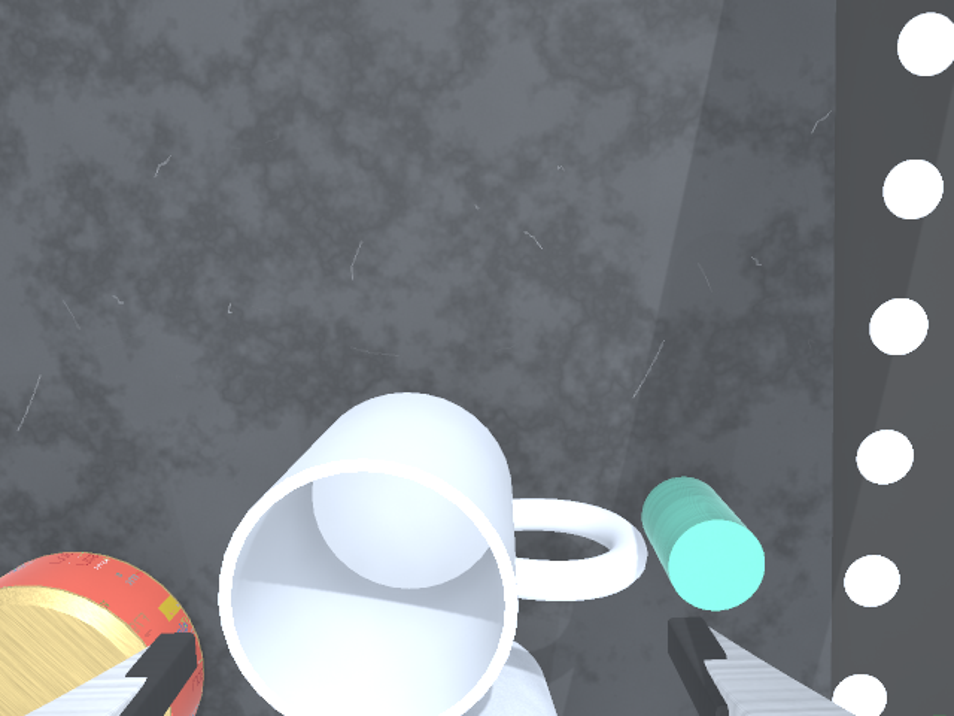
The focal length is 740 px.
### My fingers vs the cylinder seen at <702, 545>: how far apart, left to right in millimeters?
73 millimetres right.

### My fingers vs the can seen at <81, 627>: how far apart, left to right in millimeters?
113 millimetres left.

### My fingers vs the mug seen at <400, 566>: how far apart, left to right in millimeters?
18 millimetres left.

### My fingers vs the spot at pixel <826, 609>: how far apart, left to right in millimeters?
130 millimetres right.

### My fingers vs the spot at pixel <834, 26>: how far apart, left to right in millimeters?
119 millimetres right.

